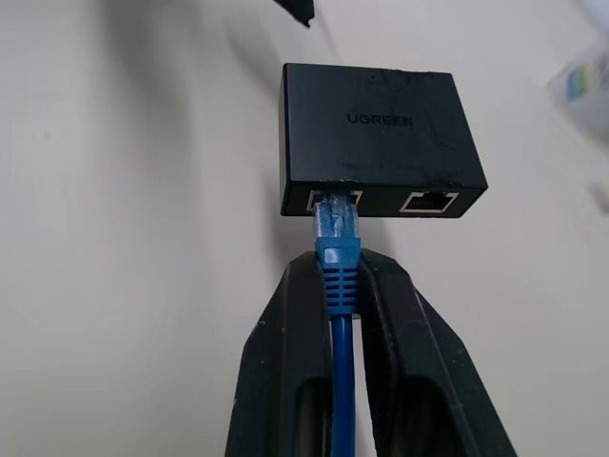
Depth estimate for point <413, 178>, please. Answer: That's 97 millimetres.
Any small black box in view? Answer: yes
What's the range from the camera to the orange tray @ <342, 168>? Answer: I can't tell, because I don't see any orange tray.
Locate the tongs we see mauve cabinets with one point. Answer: This photo doesn't show any tongs we see mauve cabinets.
